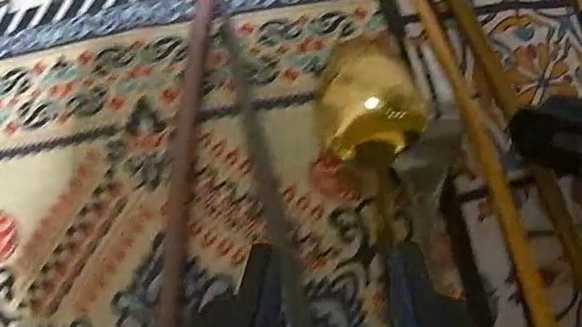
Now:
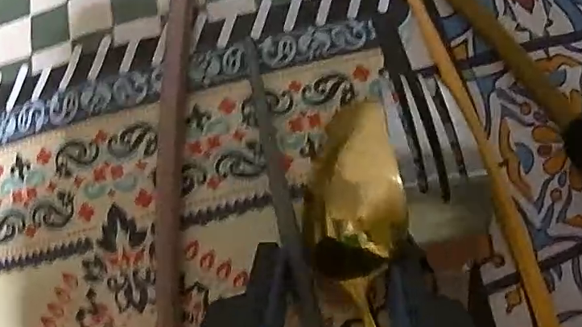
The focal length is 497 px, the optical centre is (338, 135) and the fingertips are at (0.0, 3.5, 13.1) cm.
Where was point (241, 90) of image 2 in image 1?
[259, 18]
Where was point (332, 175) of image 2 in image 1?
[324, 97]
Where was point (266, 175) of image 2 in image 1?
[275, 83]
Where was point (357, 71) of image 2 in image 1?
[355, 12]
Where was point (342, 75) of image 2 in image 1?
[343, 13]
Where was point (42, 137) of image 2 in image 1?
[84, 43]
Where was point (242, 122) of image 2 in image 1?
[258, 41]
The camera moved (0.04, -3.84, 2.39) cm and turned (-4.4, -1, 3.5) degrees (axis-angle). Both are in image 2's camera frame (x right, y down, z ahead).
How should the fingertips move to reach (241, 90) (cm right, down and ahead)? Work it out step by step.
Match in image 1: (259, 18)
Lens distortion: small
Corrected for the turn = (259, 18) rotated by (4.4, 1, -3.5) degrees = (258, -18)
Parallax in y = -18 - 90 = -108 px
Pixels from centre = -18 - 135 = -153 px
Depth = (focal length × move down - pixels from centre × move ahead) / parallax = (497 × (-3.84) - (-153) × 2.39) / (-108) = (-1908.48 - (-365.67)) / (-108) = -1542.81 / (-108) = 14.3 cm
Right of the camera = (x - centre x) × depth / focal length = (241 - 338) × 14.3 / 497 = -2.8 cm
Down from the camera = (y - centre y) × depth / focal length = (90 - 135) × 14.3 / 497 = -1.3 cm
Offset = (right, down, depth) - fingertips = (-2.8, -1.3, 14.3) - (0.0, 3.5, 13.1) = (-2.8, -4.8, 1.2) cm
Is that point where the fingertips would close? no
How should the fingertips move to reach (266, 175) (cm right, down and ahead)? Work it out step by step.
Match in image 1: (275, 83)
Lens distortion: small
Corrected for the turn = (275, 83) rotated by (4.4, 1, -3.5) degrees = (279, 48)
Parallax in y = 48 - 175 = -127 px
Pixels from centre = 48 - 135 = -87 px
Depth = (focal length × move down - pixels from centre × move ahead) / parallax = (497 × (-3.84) - (-87) × 2.39) / (-127) = (-1908.48 - (-207.93)) / (-127) = -1700.55 / (-127) = 13.4 cm
Right of the camera = (x - centre x) × depth / focal length = (266 - 338) × 13.4 / 497 = -1.9 cm
Down from the camera = (y - centre y) × depth / focal length = (175 - 135) × 13.4 / 497 = 1.1 cm
Offset = (right, down, depth) - fingertips = (-1.9, 1.1, 13.4) - (0.0, 3.5, 13.1) = (-1.9, -2.4, 0.3) cm
Is that point where the fingertips would close? no
